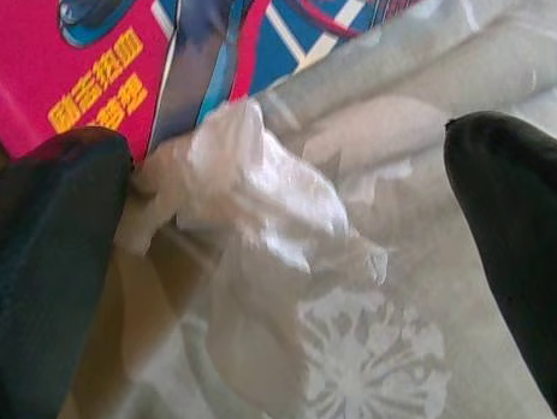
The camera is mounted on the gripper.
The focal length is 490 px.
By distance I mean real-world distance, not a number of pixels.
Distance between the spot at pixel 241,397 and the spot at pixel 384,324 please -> Best guess: 42 millimetres.
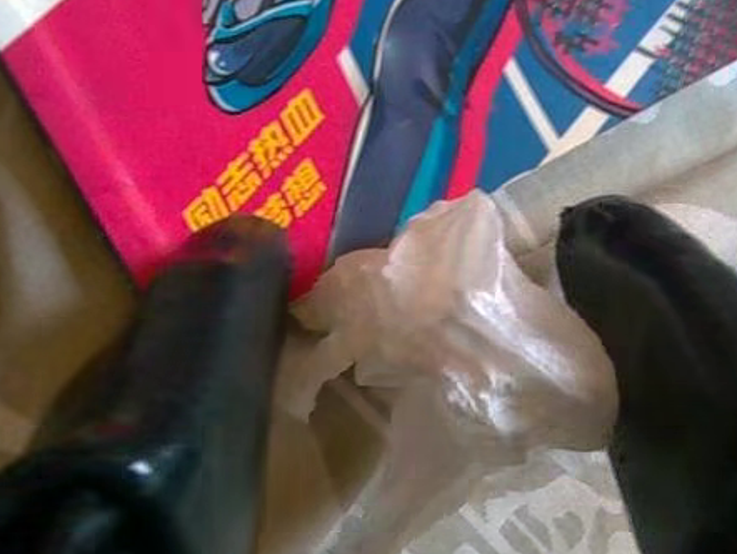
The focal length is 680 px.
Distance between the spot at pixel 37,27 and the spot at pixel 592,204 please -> Best guess: 75 millimetres.
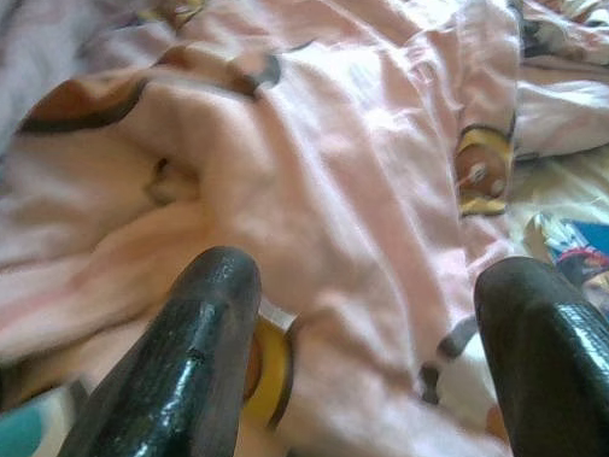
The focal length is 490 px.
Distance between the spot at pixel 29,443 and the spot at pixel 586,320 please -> Best guess: 196 millimetres.
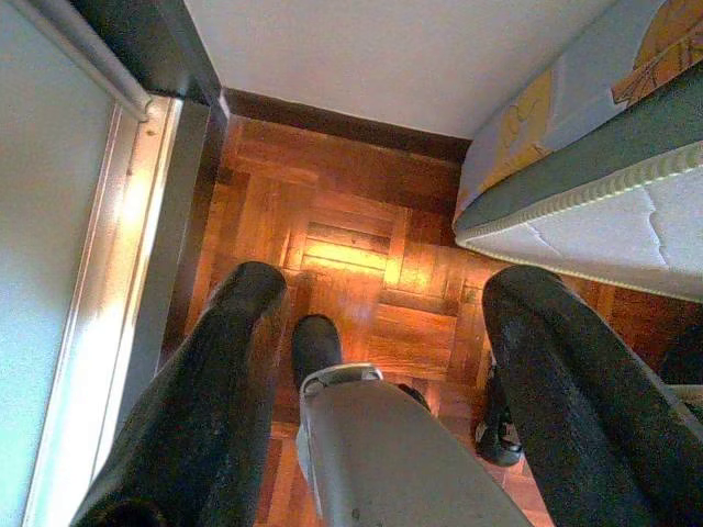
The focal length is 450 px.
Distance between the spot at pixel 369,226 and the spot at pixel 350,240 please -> Best guess: 35 millimetres.
